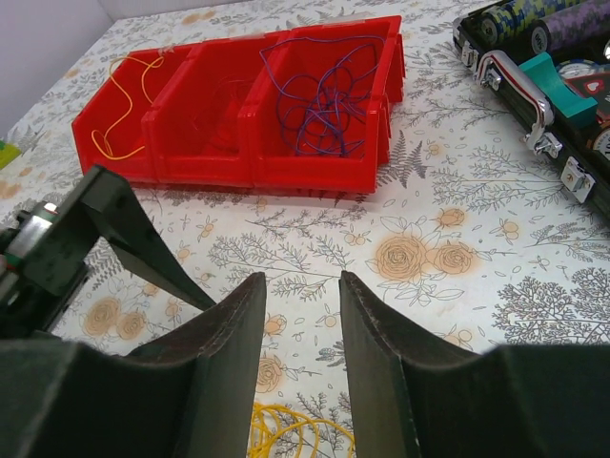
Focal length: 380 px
Distance of pixel [188, 47] from the lens?
A) 27 cm
B) 46 cm
C) 77 cm
D) 130 cm

B

Pixel [371, 136] further away than pixel [66, 245]?
A) Yes
B) No

A

Please tell me the depth of pixel [595, 100] as seen from the camera.
A) 18 cm
B) 29 cm

B

How far away from the viewer does pixel [2, 250] sit?
A) 4 cm
B) 16 cm
C) 10 cm
D) 6 cm

B

